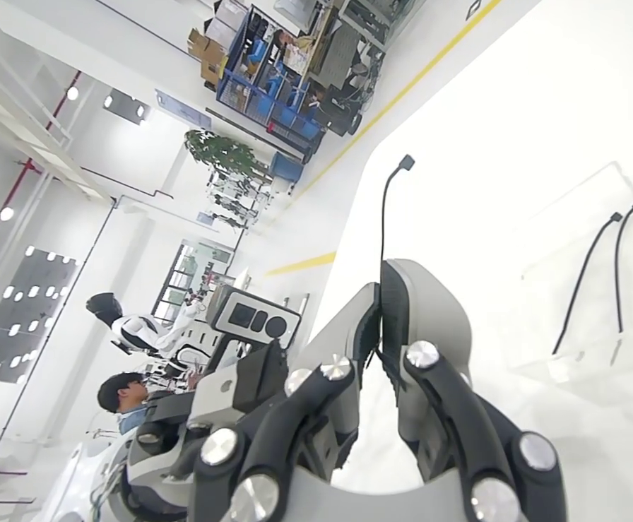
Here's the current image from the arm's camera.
depth of the surface at <71, 250> = 6.28 metres
the surface at <625, 229> distance from lens = 0.16 metres
far object the surface at <367, 73> vs the surface at <53, 64> = The surface at <53, 64>
distant one of the surface at <624, 285>, the surface at <256, 37> = The surface at <256, 37>
lens-to-surface at <359, 235> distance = 0.56 metres
